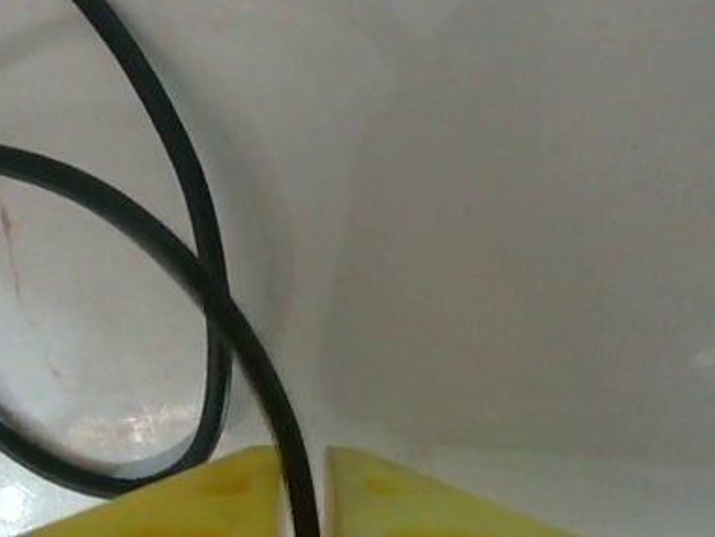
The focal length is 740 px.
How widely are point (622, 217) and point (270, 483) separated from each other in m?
0.05

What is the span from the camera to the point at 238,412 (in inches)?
4.12

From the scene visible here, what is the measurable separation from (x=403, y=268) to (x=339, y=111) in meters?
0.02

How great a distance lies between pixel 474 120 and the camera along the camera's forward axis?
0.09 meters

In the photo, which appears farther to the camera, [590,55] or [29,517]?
[29,517]

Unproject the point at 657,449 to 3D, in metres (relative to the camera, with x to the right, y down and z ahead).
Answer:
(0.039, 0.024, 0.101)

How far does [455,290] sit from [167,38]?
4.9cm

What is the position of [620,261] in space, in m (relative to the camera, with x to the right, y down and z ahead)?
(0.032, -0.001, 0.093)

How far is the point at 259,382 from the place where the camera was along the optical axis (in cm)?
9.3

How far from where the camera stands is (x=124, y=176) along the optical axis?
0.10 m

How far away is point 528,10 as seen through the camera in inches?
3.36

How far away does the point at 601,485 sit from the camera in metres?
0.10

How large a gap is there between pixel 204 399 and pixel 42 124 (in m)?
0.04

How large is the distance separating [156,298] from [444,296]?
0.04 m

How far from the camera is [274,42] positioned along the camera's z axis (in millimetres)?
89

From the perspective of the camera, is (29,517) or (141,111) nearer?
(141,111)

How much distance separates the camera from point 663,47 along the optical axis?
8.6cm

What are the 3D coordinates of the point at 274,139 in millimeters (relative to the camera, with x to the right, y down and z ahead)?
(-11, -16, 92)

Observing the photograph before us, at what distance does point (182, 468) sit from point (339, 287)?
3.6cm

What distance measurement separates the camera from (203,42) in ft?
0.29

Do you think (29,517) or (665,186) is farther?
(29,517)
